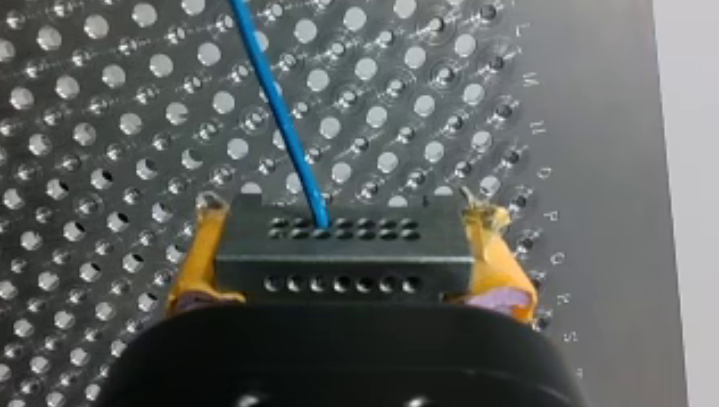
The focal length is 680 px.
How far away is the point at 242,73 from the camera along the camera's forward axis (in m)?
0.27

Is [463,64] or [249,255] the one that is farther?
[463,64]

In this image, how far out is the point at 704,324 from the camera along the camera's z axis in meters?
0.33

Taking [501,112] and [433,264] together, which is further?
[501,112]

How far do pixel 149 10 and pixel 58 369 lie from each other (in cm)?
17.5

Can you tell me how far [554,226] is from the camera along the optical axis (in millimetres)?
294

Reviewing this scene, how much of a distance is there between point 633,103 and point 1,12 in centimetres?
25.2

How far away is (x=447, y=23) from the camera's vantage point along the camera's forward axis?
0.867 ft

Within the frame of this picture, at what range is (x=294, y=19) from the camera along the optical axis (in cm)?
26.4

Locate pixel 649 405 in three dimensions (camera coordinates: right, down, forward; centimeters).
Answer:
(13.6, 9.5, 32.7)

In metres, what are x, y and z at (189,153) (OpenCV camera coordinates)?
(-0.072, -0.021, 0.286)

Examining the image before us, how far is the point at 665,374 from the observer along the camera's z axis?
12.62 inches

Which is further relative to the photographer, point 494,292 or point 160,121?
point 160,121

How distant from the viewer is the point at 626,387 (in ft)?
1.06

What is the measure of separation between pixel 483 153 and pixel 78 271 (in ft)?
0.61

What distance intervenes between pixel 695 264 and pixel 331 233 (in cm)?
24.7

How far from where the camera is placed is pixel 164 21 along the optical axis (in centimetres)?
26.4

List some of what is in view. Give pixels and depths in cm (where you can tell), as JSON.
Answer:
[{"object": "blue cable", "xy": [267, 80]}, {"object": "connector", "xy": [340, 251], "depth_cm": 12.1}]
